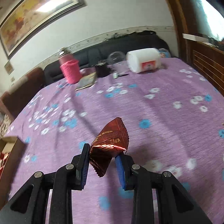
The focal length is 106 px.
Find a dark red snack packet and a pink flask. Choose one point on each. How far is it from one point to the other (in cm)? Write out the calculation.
Dark red snack packet: at (110, 143), depth ≈ 9.4 cm
Pink flask: at (69, 69), depth ≈ 42.2 cm
Offset in the image plane ≈ 28.7 cm
Depth offset = 42.2 - 9.4 = 32.8 cm
Total distance = sqrt(offset in the image plane^2 + depth offset^2) = sqrt(28.7^2 + 32.8^2) = 43.6 cm
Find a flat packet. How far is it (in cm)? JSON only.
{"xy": [86, 82], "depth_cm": 40.1}
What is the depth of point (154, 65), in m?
0.301
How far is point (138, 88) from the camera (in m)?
0.274
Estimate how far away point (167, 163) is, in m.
0.124
